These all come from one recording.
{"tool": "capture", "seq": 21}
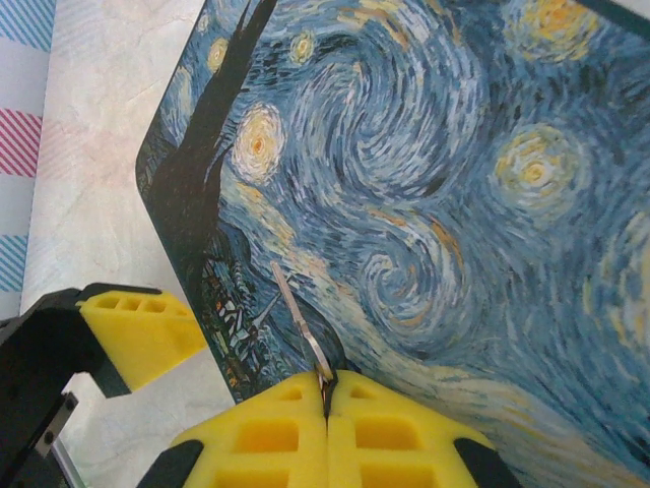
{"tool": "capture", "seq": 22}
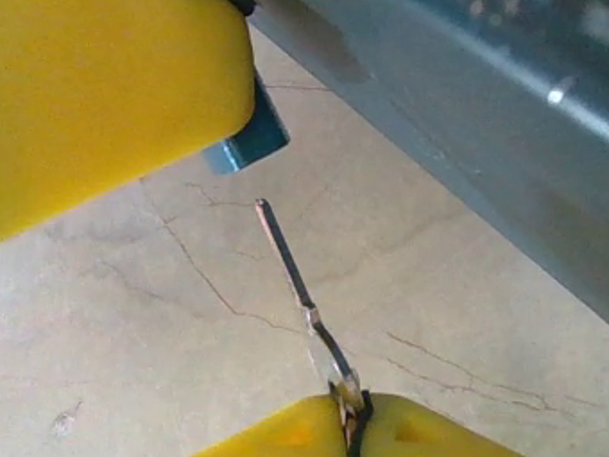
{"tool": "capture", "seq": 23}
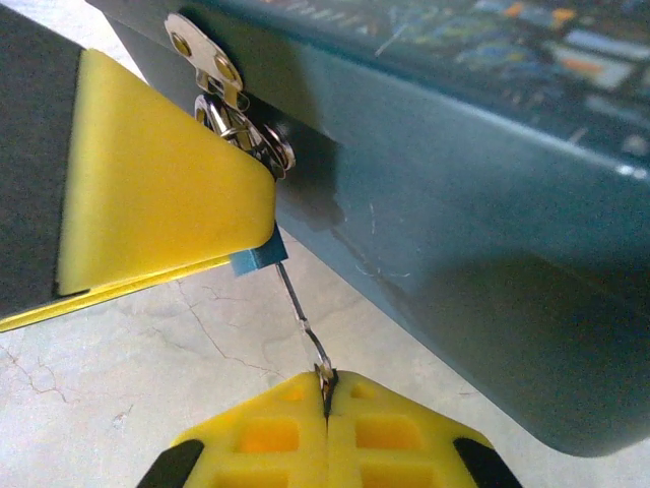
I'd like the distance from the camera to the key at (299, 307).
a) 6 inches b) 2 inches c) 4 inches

a

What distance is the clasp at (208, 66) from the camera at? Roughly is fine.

3 inches.

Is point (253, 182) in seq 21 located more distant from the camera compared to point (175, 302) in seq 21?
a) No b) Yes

a

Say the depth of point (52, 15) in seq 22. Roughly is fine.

3 inches.

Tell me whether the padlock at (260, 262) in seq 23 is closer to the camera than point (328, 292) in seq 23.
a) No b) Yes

b

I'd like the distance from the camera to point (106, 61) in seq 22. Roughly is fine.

3 inches.

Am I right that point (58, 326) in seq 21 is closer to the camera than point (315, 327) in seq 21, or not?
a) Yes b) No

b

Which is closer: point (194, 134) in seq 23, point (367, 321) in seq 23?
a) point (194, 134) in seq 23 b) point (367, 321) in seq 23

a

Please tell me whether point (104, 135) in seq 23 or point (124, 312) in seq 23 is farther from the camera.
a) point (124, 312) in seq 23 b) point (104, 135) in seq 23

a

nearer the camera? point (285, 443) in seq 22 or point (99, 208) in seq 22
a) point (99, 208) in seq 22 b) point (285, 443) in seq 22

b

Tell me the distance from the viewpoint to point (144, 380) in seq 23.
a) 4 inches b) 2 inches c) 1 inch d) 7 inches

d

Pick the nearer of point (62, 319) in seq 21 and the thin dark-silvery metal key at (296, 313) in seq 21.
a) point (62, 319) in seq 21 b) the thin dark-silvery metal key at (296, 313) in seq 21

b

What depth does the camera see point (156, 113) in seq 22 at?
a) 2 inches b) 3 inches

b

